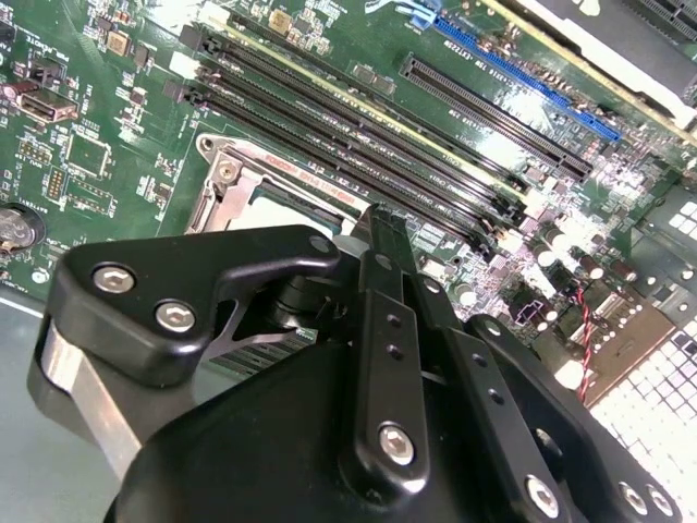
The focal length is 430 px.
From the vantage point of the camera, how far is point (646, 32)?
10.1 cm

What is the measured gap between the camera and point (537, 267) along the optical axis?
0.21 metres

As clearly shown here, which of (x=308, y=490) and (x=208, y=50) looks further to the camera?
(x=208, y=50)

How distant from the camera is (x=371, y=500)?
62 millimetres

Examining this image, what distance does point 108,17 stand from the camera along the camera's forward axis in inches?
6.35

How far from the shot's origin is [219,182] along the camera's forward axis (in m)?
0.19

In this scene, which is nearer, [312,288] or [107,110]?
[312,288]

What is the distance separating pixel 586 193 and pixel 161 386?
0.19 meters

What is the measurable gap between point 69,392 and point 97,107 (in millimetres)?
142

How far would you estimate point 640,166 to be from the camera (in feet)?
0.61

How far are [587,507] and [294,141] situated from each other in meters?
0.15

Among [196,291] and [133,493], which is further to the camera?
[196,291]

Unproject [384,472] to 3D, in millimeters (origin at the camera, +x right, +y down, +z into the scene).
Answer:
(5, 30, 60)

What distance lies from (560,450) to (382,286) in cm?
5.5

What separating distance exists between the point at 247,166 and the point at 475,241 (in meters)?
0.10

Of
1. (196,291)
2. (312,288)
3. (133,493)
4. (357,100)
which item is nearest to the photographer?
(133,493)

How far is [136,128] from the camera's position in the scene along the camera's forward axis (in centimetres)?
18.1

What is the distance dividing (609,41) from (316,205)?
0.394 ft

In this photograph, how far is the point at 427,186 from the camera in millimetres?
188

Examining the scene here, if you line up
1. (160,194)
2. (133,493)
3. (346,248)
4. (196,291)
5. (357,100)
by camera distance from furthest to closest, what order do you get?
(160,194) → (357,100) → (346,248) → (196,291) → (133,493)

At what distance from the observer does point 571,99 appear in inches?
6.00

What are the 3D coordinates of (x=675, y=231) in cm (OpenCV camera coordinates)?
(13.9, -1.1, 18.1)

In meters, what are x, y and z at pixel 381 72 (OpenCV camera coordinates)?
(0.014, -0.073, 0.169)
